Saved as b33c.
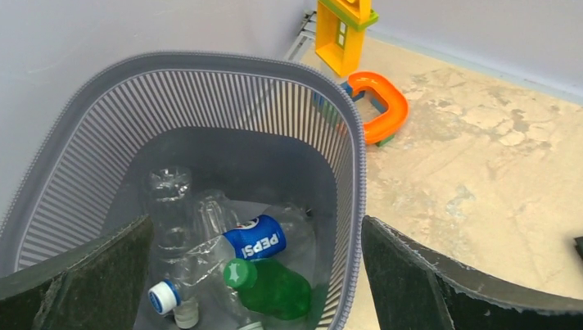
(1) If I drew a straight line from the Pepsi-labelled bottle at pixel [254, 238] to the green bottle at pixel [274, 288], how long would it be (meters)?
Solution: 0.065
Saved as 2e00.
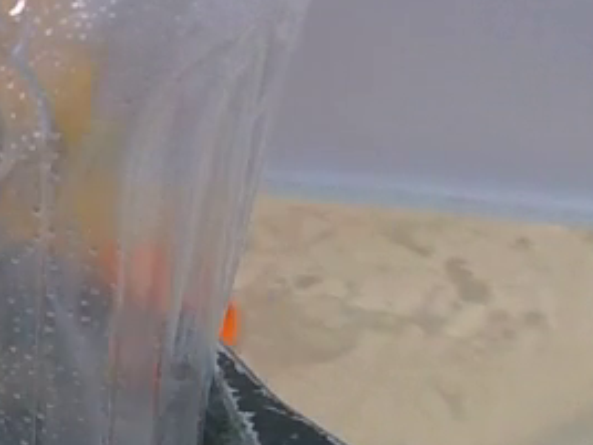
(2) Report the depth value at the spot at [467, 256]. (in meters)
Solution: 0.804
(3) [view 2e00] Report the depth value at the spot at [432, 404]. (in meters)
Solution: 0.697
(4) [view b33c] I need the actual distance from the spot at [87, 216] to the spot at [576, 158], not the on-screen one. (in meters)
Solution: 0.689
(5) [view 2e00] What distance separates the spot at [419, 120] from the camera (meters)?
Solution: 0.819
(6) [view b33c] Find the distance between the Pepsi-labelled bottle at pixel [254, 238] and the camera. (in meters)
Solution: 0.427
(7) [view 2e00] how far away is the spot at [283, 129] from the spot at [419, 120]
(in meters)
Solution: 0.110
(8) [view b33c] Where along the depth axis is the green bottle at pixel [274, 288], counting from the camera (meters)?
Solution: 0.393
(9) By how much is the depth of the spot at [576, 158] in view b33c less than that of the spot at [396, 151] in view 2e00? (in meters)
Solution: 0.272
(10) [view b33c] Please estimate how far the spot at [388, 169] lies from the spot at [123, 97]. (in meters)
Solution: 0.407
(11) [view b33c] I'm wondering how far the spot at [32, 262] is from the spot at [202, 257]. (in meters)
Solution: 0.194
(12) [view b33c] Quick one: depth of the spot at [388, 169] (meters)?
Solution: 0.571
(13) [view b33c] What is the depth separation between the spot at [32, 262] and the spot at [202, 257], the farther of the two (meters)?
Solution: 0.170
